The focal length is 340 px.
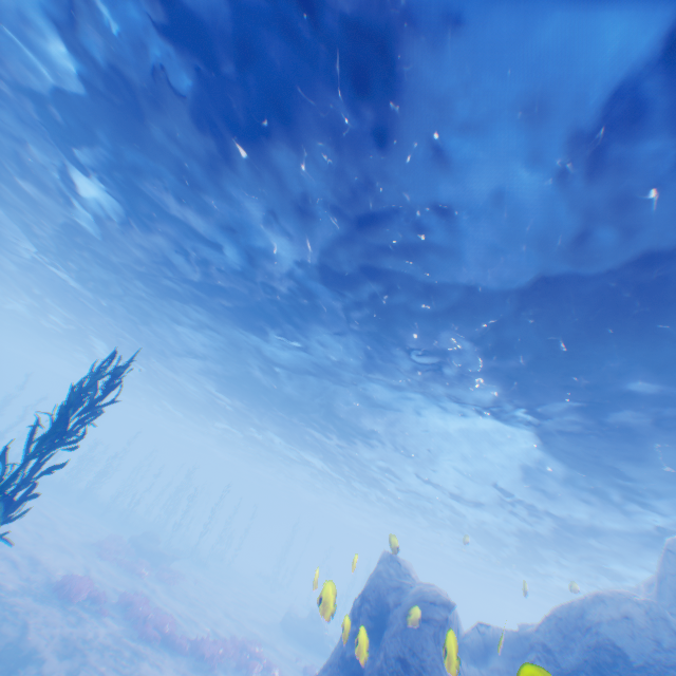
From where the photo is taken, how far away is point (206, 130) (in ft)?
27.2

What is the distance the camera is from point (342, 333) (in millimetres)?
12992

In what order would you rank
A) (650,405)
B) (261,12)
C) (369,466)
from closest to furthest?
1. (261,12)
2. (650,405)
3. (369,466)

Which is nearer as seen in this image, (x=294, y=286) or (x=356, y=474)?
(x=294, y=286)

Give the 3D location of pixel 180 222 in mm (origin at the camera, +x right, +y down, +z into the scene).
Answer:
(-5457, -3997, 11680)

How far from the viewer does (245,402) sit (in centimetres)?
2709

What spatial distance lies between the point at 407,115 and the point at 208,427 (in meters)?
45.4

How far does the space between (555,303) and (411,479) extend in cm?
2005

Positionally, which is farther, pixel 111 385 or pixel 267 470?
pixel 267 470

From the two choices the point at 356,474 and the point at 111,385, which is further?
the point at 356,474

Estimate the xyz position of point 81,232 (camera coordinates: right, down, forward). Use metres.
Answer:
(-11.65, -4.78, 15.38)

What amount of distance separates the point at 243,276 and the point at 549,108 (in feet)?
33.4

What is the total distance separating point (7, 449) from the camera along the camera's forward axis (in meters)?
6.57

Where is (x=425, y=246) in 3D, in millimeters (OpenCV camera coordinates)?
(2147, -2251, 8328)

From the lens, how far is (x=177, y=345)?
74.3ft

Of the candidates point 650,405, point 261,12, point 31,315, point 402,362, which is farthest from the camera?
point 31,315

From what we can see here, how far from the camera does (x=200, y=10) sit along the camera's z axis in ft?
20.5

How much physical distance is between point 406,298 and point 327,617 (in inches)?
301

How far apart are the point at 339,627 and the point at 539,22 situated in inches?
2078

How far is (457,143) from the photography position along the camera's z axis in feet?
20.5

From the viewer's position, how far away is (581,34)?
4.59 m

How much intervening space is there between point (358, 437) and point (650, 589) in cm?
1434

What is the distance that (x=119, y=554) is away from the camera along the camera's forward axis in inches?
957
